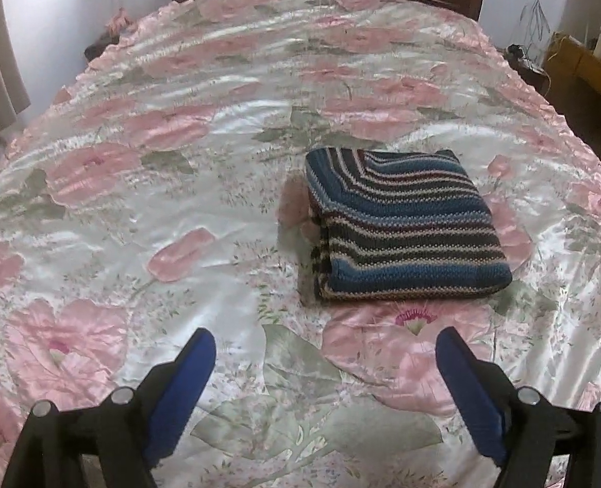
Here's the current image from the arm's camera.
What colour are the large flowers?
The large flowers are pink.
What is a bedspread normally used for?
Covering a bed
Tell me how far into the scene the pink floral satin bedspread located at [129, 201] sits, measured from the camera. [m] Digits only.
0.457
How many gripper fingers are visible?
Two fingers
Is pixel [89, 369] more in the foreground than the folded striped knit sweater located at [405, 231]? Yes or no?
yes
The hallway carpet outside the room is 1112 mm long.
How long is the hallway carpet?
The hallway carpet is 1112 mm long.
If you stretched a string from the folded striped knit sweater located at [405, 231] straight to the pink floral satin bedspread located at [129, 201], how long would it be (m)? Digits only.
0.422
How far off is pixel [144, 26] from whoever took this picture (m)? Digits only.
1.061
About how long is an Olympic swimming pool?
An Olympic swimming pool is 50 metres long.
